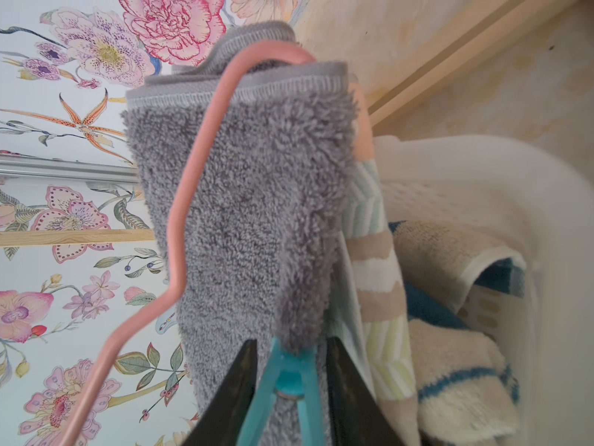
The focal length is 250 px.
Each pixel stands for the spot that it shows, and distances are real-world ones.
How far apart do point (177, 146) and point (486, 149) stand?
0.112m

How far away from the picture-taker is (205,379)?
0.146 meters

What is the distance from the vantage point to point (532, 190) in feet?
0.226

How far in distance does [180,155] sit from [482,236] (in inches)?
6.22

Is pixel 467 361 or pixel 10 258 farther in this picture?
pixel 10 258

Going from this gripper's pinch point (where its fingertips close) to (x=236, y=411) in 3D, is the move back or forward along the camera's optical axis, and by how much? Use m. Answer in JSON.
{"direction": "back", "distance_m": 0.033}

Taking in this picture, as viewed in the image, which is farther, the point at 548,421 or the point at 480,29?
the point at 480,29

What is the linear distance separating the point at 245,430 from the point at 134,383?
670 mm

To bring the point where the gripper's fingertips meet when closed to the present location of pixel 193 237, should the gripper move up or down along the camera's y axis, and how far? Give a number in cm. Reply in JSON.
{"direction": "up", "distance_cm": 4.1}

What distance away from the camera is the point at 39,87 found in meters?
0.370

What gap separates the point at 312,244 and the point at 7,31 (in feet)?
1.573

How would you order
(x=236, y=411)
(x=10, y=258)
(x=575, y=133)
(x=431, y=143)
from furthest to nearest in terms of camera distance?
1. (x=10, y=258)
2. (x=575, y=133)
3. (x=431, y=143)
4. (x=236, y=411)

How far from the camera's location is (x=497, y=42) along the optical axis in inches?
5.78

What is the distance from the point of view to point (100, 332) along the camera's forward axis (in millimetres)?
548

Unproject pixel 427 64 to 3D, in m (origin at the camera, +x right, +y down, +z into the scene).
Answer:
(0.082, -0.093, 0.156)

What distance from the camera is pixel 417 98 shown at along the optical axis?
0.619 feet

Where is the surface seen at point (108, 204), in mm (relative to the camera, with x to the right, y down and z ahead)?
(-469, -44, 606)

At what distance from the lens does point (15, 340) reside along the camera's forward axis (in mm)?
473

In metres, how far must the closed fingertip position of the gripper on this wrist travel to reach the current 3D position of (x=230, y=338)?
0.041

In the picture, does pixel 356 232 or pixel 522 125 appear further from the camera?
pixel 522 125

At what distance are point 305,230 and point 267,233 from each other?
21mm

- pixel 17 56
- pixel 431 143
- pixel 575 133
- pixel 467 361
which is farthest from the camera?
pixel 17 56

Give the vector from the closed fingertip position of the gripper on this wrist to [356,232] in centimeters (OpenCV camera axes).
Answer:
(2.6, -4.4, 0.7)

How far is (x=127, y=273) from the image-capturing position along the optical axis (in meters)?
0.601

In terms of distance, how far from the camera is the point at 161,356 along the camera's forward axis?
603 millimetres

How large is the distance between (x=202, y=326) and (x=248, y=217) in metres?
0.069

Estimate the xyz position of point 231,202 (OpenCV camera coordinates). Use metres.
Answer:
(-0.027, -0.008, 0.099)
